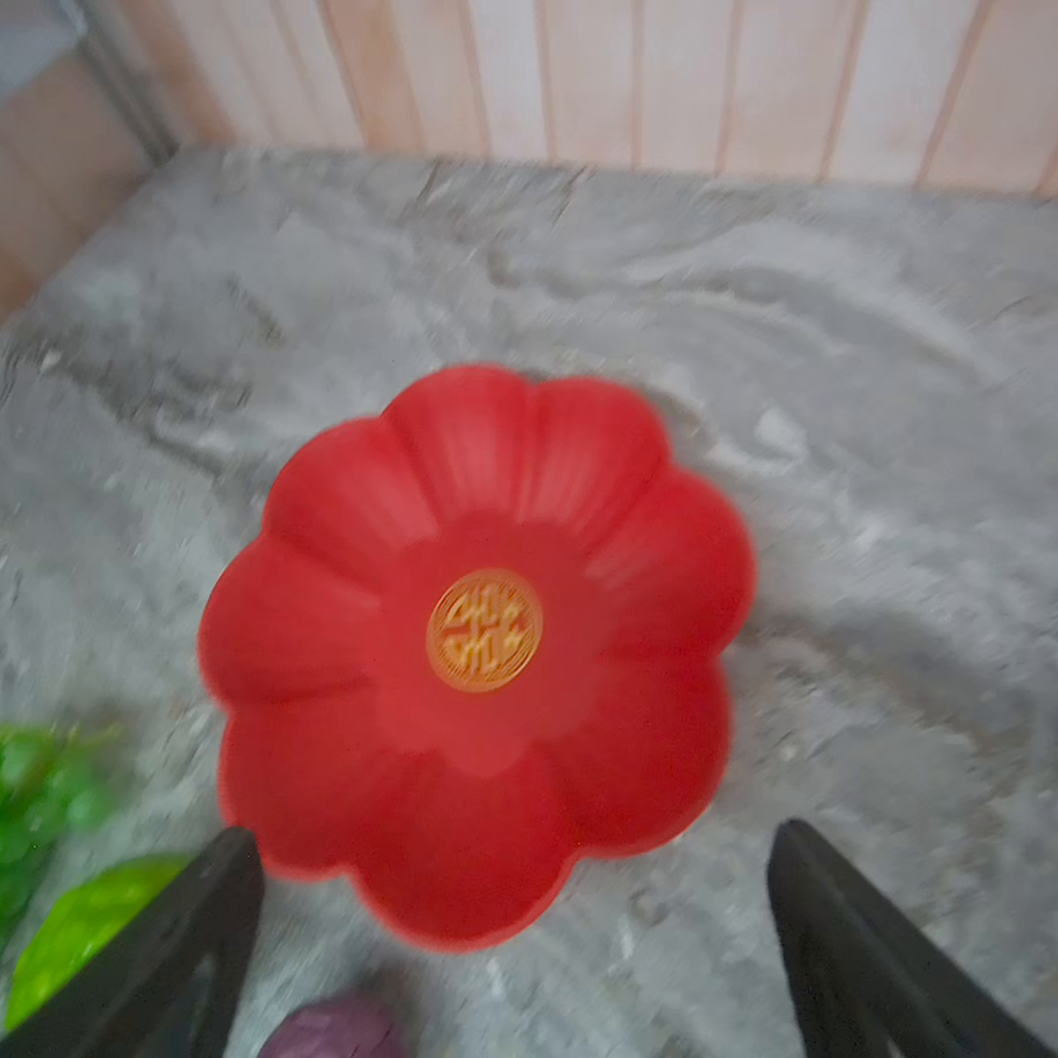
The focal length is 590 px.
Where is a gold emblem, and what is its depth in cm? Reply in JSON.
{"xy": [489, 622], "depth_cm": 31.0}
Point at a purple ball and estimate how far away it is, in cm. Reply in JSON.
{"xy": [342, 1016], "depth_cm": 20.9}
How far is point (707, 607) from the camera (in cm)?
25.2
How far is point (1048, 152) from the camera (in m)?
0.388
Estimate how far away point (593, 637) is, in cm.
29.4
